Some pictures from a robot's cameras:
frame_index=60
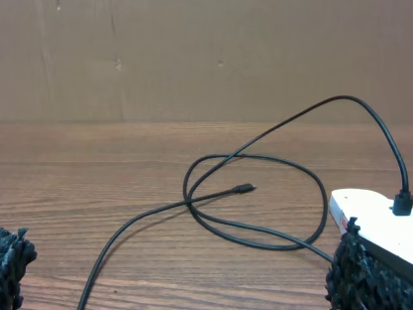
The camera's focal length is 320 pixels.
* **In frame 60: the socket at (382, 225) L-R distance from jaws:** right by 7.0 inches
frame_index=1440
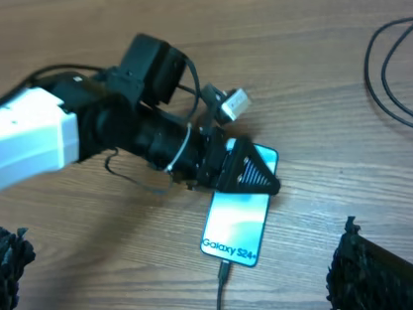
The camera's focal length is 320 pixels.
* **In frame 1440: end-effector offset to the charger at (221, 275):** right by 2.0 inches, then down by 10.7 inches, then forward by 8.9 inches
